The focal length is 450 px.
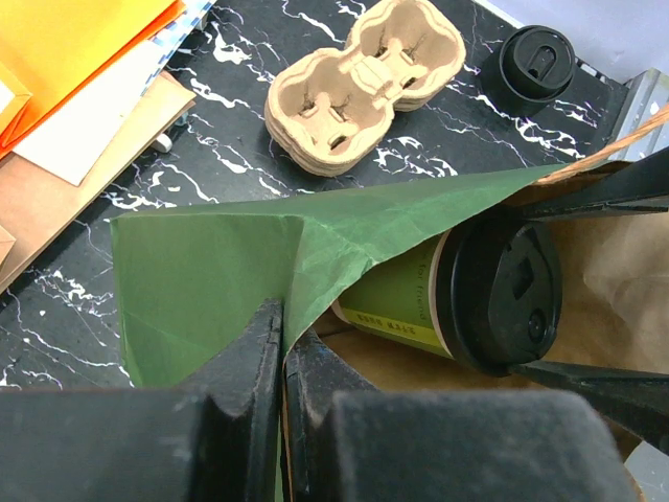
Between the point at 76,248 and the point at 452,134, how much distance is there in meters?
0.415

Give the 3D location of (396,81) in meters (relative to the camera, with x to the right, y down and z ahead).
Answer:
(0.064, -0.179, 0.487)

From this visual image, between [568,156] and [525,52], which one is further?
[568,156]

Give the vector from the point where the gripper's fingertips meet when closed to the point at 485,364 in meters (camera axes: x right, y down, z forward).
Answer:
(0.090, 0.036, 0.078)

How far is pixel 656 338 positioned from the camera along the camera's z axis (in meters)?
0.237

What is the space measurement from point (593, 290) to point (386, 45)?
0.352m

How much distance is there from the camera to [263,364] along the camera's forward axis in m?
0.089

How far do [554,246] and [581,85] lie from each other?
44.2cm

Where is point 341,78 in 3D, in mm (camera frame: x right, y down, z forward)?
(6, -168, 445)

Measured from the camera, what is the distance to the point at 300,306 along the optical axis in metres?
0.111

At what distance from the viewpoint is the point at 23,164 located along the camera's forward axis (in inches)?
14.56

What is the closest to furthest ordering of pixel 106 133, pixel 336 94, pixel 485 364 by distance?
pixel 485 364
pixel 106 133
pixel 336 94

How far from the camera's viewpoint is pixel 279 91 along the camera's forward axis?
1.342 ft

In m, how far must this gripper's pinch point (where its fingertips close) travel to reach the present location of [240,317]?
0.018

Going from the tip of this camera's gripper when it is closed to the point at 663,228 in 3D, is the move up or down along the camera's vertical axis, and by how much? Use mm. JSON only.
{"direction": "up", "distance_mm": 30}

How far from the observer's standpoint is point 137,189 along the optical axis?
1.397ft

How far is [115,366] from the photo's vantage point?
1.276 ft

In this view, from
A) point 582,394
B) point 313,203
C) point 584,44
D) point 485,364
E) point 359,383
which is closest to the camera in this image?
point 359,383

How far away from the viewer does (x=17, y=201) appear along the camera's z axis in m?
0.363

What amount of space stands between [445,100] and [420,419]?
1.801 ft

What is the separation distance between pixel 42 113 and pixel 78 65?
5.4 cm

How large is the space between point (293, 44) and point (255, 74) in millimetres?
59

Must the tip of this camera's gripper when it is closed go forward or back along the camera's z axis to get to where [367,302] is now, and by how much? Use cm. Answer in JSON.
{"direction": "forward", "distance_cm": 12.0}

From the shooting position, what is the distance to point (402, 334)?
0.826ft

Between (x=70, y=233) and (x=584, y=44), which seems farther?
(x=584, y=44)

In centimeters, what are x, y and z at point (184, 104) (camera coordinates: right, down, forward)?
(-14.2, -13.9, 41.5)

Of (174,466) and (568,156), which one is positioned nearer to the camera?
(174,466)
